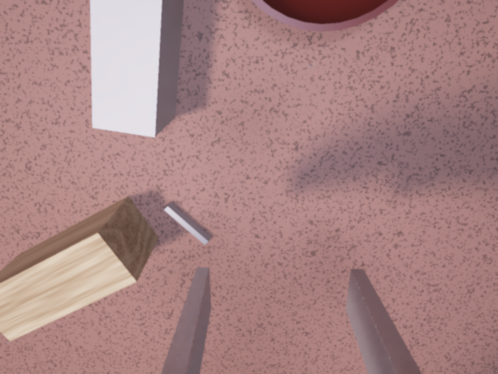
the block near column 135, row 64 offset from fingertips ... Left: 6.2cm / up: 8.2cm / forward: 4.6cm
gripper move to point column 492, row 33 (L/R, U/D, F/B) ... Right: 11.4cm / up: 9.6cm / forward: 8.8cm
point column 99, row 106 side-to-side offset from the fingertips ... Left: 8.0cm
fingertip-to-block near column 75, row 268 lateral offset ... Left: 10.6cm
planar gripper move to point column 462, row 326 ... Right: 14.2cm / down: 10.1cm
